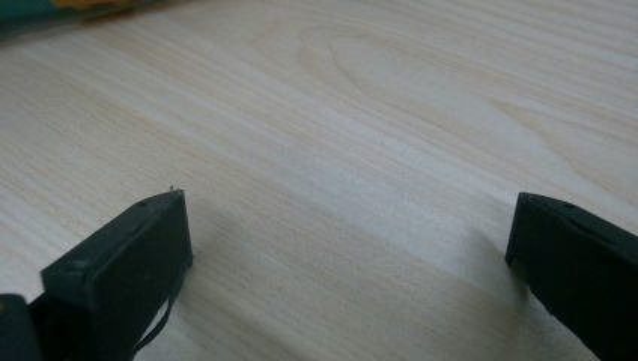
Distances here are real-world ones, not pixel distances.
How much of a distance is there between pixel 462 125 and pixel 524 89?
0.107ft

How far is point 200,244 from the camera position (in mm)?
100

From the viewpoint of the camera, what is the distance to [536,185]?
10.8 centimetres

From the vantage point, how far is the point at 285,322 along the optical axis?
89mm

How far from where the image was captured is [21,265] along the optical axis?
97 millimetres

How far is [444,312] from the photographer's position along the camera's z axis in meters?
0.090

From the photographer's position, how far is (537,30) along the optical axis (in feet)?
0.465

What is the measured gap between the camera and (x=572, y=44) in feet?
0.452

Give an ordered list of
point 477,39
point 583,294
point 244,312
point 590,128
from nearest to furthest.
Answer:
point 583,294 → point 244,312 → point 590,128 → point 477,39

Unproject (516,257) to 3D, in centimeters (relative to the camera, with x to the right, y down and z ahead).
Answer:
(5.5, 2.1, 8.9)

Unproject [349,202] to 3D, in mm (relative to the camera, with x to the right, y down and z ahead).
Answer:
(10, 7, 105)

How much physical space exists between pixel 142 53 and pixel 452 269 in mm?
145

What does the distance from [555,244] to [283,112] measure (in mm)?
92

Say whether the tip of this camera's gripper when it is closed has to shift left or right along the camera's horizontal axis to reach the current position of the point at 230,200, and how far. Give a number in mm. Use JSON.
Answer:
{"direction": "left", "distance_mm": 37}

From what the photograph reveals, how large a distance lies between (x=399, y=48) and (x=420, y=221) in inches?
3.02

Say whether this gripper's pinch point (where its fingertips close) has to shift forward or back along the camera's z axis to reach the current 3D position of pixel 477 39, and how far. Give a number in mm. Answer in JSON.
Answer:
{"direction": "forward", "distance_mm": 27}

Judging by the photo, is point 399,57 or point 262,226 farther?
point 399,57

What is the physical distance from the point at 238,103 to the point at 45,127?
71 mm

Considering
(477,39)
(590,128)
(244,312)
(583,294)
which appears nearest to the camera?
(583,294)

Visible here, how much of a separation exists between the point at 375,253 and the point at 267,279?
3.3 centimetres

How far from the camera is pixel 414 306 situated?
9.1 cm

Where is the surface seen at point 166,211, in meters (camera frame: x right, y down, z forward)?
(-0.035, 0.007, 0.074)

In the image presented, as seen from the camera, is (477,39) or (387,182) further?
(477,39)

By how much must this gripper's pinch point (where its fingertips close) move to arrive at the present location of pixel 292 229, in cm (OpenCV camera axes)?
(-1.7, 0.9, -1.1)

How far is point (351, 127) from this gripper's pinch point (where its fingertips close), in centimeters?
2.7

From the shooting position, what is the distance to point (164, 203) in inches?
2.98

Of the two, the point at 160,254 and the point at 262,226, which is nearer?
the point at 160,254
